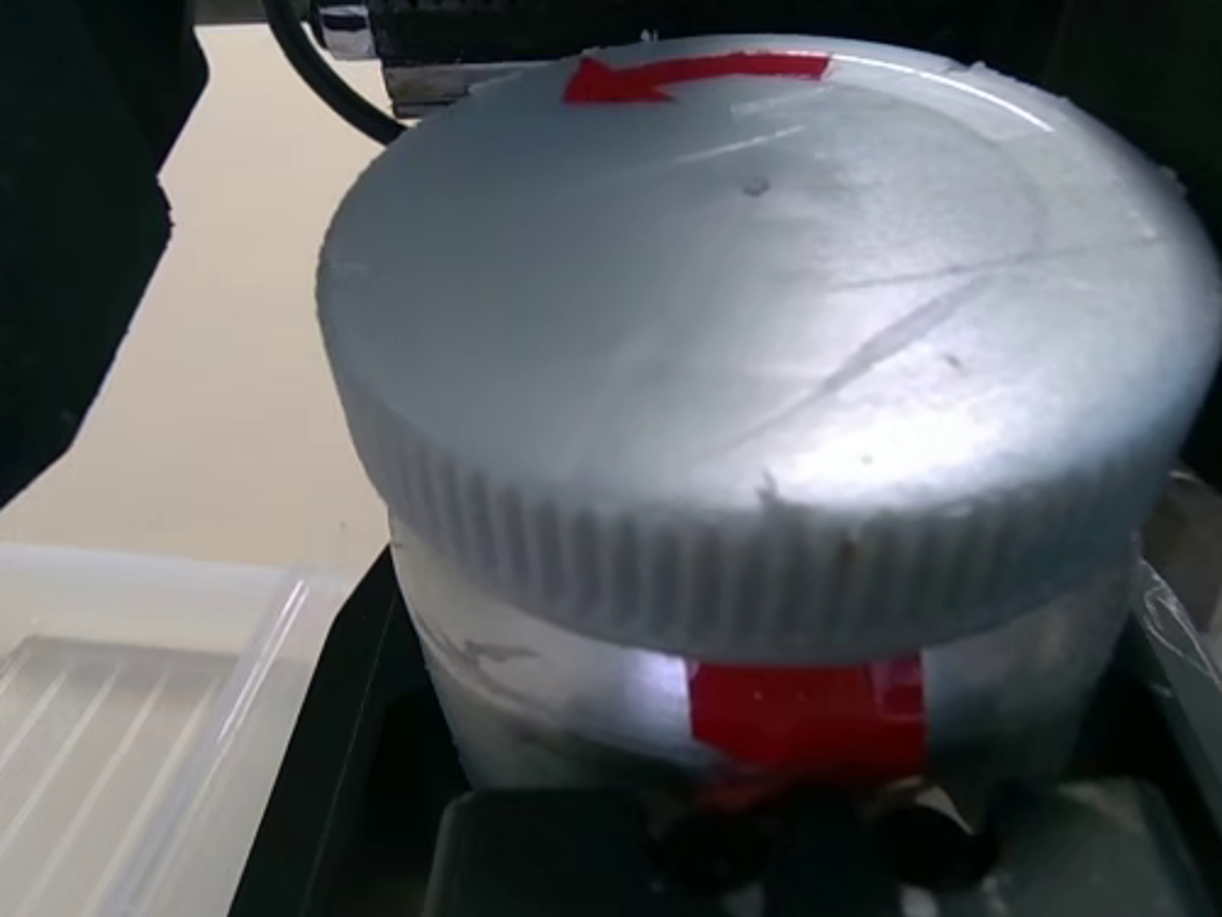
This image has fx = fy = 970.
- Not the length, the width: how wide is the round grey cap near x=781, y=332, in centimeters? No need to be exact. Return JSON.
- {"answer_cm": 5}
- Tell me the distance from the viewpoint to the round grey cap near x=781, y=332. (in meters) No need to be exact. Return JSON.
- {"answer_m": 0.06}
